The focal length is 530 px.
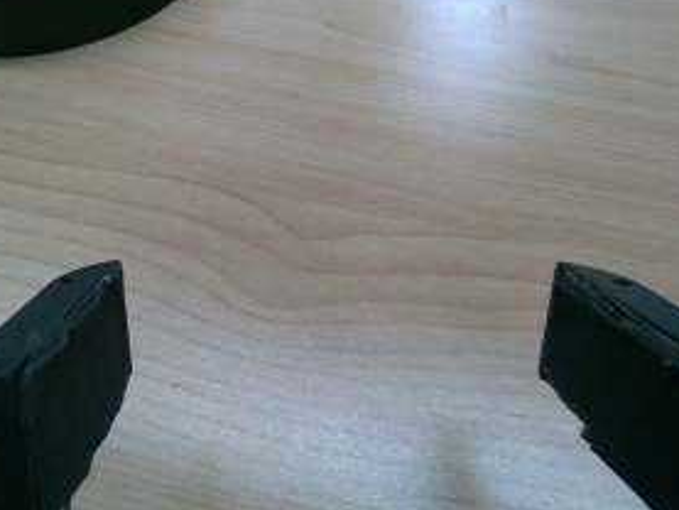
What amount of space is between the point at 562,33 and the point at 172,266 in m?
0.181

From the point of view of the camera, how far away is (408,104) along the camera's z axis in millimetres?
199

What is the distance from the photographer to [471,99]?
0.201m

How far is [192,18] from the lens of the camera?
225 millimetres

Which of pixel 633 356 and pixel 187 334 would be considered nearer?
pixel 633 356

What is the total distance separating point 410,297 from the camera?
15.4cm

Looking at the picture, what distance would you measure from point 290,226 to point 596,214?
0.095 meters

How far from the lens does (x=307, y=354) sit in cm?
14.3

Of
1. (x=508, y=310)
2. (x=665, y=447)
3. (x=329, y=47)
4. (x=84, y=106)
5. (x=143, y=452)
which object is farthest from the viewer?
(x=329, y=47)

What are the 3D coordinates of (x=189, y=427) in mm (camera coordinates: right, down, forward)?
(-38, 44, 131)

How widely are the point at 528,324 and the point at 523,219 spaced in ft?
0.120

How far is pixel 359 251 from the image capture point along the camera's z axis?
16.2 cm

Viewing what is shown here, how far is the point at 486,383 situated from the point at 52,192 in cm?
14.7

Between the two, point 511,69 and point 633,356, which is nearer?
point 633,356

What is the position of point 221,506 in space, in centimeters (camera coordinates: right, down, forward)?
(-2.8, 5.9, 12.1)

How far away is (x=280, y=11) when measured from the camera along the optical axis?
22.9 centimetres

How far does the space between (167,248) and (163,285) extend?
0.013 m

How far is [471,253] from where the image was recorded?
6.43 inches

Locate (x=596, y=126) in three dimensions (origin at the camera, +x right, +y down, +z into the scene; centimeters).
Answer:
(8.9, -4.5, 19.5)

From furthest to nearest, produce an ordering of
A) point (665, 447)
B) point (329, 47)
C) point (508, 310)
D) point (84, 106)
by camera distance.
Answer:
point (329, 47)
point (84, 106)
point (508, 310)
point (665, 447)

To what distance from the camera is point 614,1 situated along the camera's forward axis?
237 millimetres

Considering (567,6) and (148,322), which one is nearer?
(148,322)

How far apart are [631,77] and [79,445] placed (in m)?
0.221
